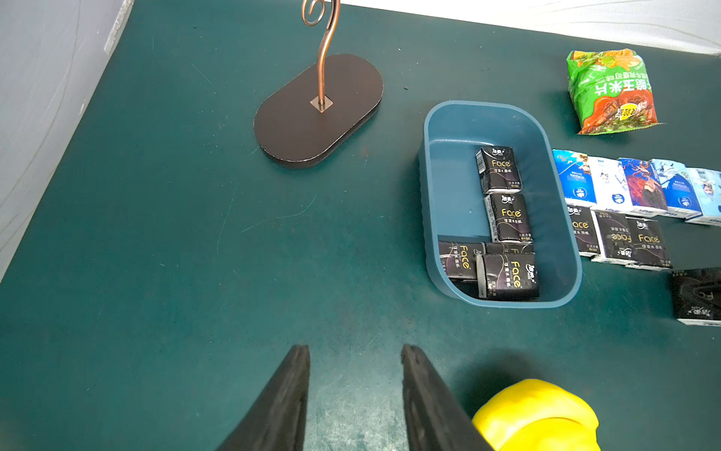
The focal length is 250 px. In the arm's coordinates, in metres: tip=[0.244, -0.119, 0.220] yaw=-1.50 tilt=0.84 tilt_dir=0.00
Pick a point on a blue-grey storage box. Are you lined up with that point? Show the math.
Blue-grey storage box: pixel (464, 126)
Going straight down, the gripper lands at: (343, 336)
Gap right in the image: about 0.168 m
Gap up in the image: about 0.258 m
Image right, in the arm's axes = (cos(yaw), sin(yaw)) = (cos(-1.50), sin(-1.50)) = (0.071, -0.997)
Image up, in the arm's axes = (-sin(yaw), cos(yaw)) = (0.997, 0.071)
Move = gap right * image right + gap up * image up = 0.168 * (0.071, -0.997) + 0.258 * (0.997, 0.071) = (0.269, -0.149) m
Goal = tip + move = (0.244, -0.119) + (0.269, -0.149) = (0.513, -0.268) m
Distance to move = sqrt(0.269^2 + (-0.149)^2) = 0.308 m
Lined up (within 0.02 m)? 0.308 >= 0.02, so no
